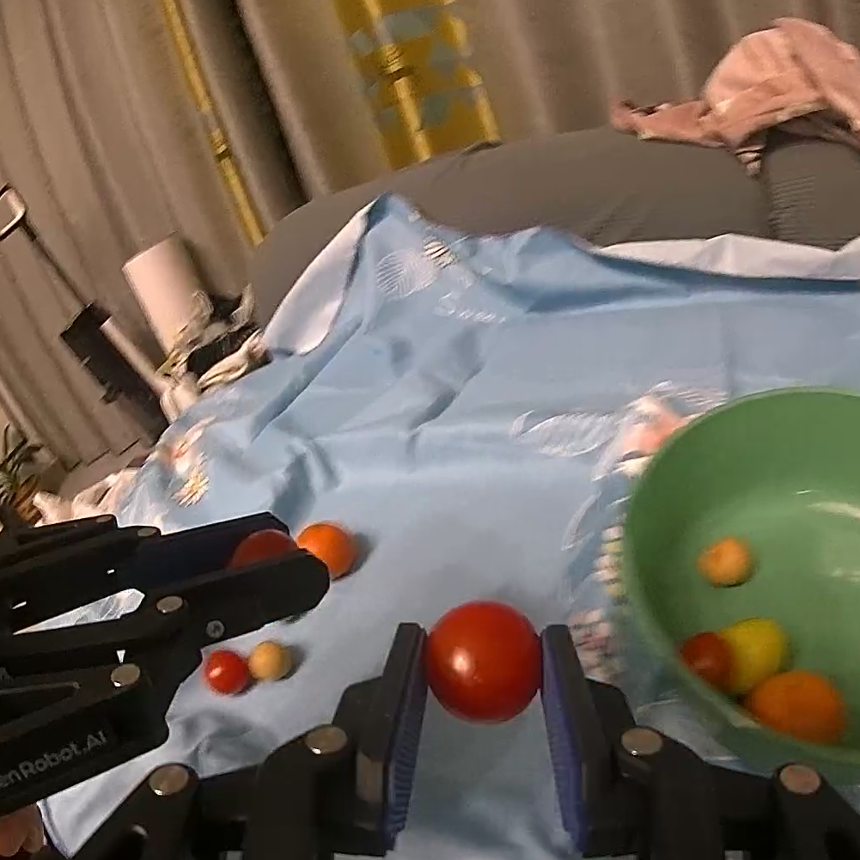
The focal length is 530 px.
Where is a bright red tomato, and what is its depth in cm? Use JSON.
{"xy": [484, 673], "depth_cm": 10.7}
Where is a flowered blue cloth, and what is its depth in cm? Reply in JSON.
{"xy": [486, 394], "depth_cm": 46.0}
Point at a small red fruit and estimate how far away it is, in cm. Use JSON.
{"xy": [226, 671], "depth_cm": 29.1}
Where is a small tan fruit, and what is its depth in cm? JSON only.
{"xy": [269, 661], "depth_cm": 29.4}
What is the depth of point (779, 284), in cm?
46.8
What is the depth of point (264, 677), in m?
0.295
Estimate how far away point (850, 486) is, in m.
0.252
